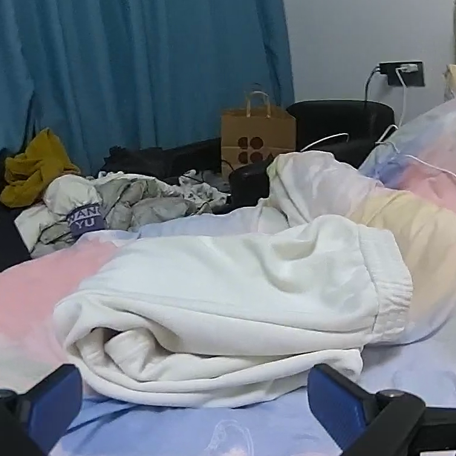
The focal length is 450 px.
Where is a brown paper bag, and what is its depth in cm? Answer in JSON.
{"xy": [256, 133], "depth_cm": 164.3}
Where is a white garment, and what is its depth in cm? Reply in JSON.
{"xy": [182, 319], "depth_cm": 41.2}
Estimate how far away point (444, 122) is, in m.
0.681
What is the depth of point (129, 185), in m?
1.289
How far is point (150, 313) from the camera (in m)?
0.420
